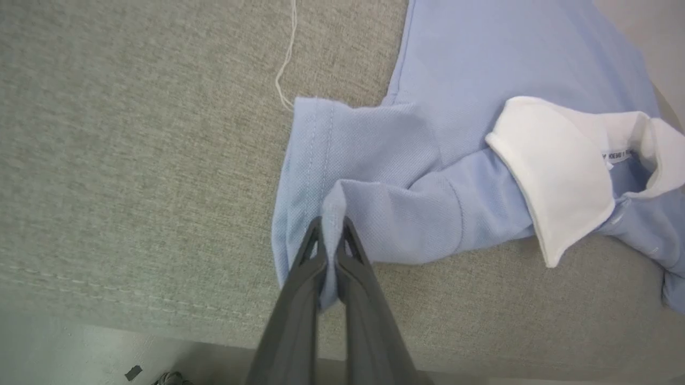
Point x=411, y=20 appears at a camera distance of 15.5 centimeters.
The direct distance between point x=411, y=20 and point x=391, y=20 works out to 1.2 centimeters.
The camera sees point x=215, y=181 at a depth of 12.0 centimeters.
Checking point x=391, y=20 against point x=54, y=97, the one with less depth is point x=54, y=97.
Point x=93, y=201 and point x=279, y=55 sit about 10.4 centimeters from each other.
The distance from the camera to point x=93, y=201 is 10.6 centimeters.
